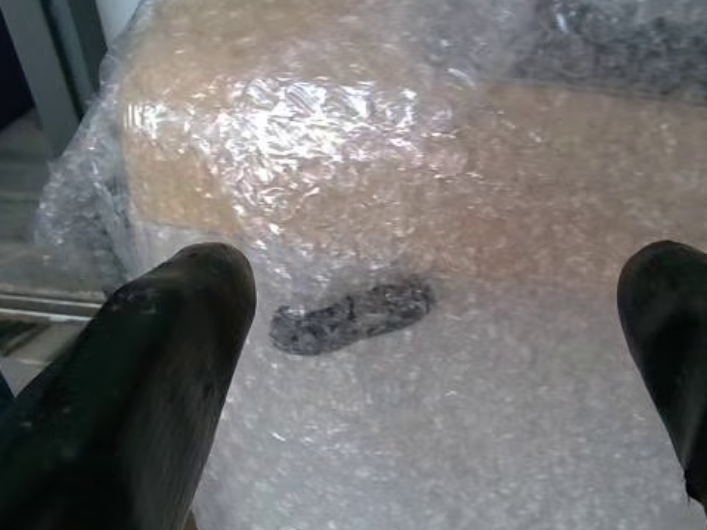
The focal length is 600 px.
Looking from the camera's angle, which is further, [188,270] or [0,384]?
[0,384]

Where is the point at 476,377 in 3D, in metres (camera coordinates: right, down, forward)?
(0.037, 0.034, 0.179)

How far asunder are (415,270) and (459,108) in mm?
46

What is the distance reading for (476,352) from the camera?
0.571ft

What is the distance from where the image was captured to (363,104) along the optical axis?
15.3 centimetres

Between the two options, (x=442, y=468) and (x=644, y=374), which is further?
(x=442, y=468)

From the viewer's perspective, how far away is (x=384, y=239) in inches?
6.44

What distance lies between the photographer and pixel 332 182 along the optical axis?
16.1 centimetres

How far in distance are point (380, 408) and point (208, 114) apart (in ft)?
0.341

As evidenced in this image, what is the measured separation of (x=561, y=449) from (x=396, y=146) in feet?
0.363

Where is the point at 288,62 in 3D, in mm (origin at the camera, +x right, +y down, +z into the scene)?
(-17, -54, 157)

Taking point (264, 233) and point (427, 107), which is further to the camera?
point (264, 233)

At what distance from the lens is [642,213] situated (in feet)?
0.471

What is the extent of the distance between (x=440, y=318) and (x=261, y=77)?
0.083m

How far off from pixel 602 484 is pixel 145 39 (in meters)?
0.198

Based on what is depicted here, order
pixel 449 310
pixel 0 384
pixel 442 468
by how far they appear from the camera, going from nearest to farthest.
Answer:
pixel 449 310
pixel 442 468
pixel 0 384

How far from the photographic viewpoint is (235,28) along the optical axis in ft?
0.535

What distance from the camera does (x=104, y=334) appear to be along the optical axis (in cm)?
7.0

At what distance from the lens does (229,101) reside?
162 millimetres

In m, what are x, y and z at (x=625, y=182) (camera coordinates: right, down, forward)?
(0.067, -0.021, 0.142)

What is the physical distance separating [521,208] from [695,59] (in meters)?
0.055

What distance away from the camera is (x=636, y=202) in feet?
0.469

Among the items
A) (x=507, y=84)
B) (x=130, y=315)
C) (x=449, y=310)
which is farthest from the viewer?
(x=449, y=310)
